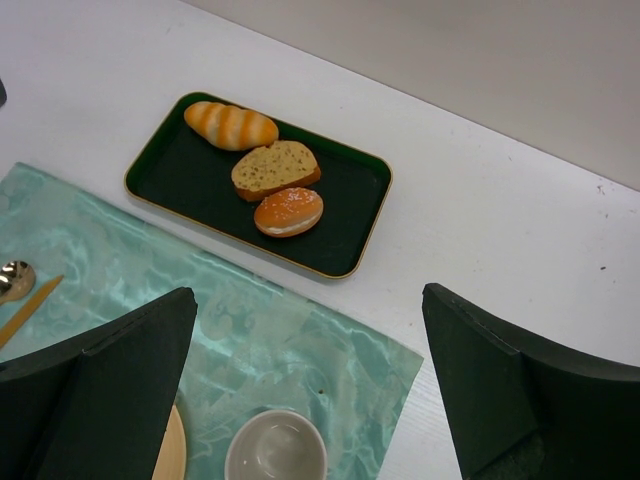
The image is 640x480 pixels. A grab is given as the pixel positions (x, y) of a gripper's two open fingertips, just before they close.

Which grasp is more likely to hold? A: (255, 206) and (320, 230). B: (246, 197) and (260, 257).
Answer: A

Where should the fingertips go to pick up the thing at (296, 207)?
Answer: [[275, 190], [303, 246]]

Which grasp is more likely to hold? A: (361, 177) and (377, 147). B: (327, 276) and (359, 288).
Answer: A

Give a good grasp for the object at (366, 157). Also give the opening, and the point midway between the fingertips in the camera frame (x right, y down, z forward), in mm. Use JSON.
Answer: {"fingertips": [[370, 200], [395, 201]], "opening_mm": 33, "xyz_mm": [79, -54, 514]}

